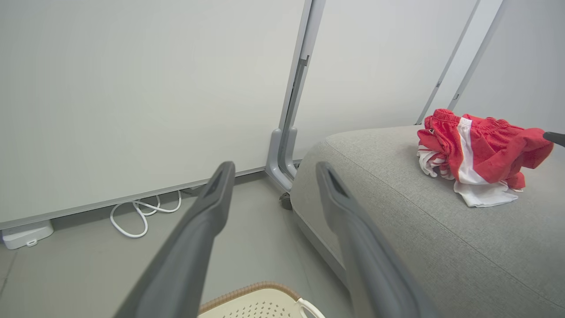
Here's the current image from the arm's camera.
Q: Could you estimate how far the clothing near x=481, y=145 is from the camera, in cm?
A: Maybe 37.3 cm.
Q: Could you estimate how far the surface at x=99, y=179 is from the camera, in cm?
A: Maybe 52.7 cm.
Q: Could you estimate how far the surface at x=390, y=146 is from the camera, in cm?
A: Maybe 51.8 cm.
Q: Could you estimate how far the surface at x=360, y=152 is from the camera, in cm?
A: Maybe 49.2 cm.
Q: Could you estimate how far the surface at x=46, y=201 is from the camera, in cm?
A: Maybe 47.8 cm.
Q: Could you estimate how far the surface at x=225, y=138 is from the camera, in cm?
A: Maybe 68.4 cm.
